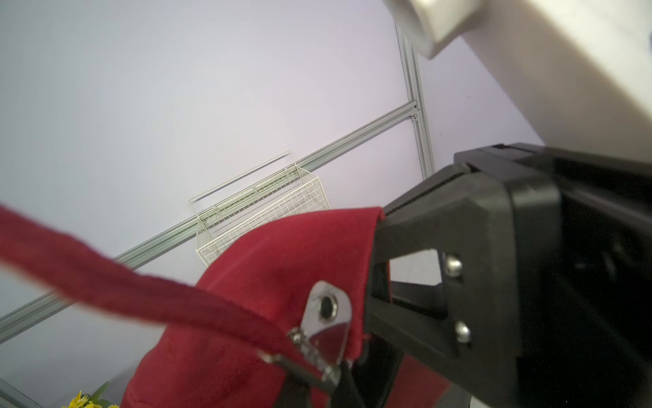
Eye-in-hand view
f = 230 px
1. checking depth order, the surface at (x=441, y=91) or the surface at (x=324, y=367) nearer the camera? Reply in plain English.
the surface at (x=324, y=367)
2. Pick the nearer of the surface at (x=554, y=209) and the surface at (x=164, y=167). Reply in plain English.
The surface at (x=554, y=209) is closer to the camera.
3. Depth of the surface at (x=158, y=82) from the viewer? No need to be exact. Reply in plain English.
It's about 18 inches away.
